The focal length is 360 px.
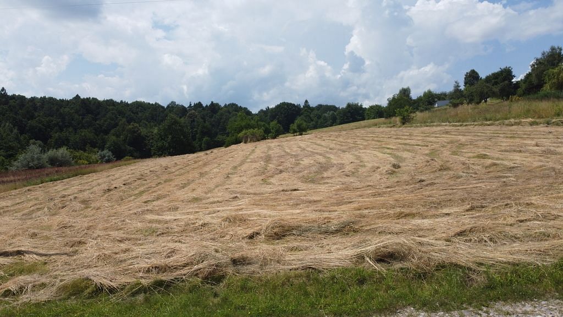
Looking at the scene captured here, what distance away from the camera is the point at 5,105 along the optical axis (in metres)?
75.3

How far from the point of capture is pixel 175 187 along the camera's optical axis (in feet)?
40.9

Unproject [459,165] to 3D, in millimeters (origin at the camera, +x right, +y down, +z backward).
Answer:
(5314, 205, -10594)

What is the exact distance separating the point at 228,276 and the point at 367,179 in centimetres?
642

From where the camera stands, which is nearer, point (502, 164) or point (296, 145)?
point (502, 164)

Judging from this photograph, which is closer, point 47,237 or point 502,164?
point 47,237

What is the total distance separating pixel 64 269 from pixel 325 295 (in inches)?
162

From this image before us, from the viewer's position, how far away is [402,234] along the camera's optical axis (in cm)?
563

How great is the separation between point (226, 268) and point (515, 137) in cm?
1524

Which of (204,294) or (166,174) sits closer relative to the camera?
(204,294)

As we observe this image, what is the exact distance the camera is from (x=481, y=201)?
686cm

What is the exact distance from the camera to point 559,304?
3549mm

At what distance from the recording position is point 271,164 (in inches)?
609

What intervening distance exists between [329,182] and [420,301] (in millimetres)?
6699

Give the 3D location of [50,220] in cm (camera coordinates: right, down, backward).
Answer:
(-569, 153, -877)

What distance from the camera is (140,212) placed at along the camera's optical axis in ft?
28.7

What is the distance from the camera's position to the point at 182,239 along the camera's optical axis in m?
6.34

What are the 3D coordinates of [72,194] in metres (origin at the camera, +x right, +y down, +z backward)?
(-7.47, 1.29, -12.70)

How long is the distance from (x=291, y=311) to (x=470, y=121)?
26.0 m

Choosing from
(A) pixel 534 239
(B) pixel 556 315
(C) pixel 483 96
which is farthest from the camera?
(C) pixel 483 96

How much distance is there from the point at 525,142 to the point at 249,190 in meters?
11.0

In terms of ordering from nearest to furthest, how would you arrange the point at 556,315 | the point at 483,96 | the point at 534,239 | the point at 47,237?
the point at 556,315 → the point at 534,239 → the point at 47,237 → the point at 483,96

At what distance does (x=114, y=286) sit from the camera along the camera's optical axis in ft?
15.9
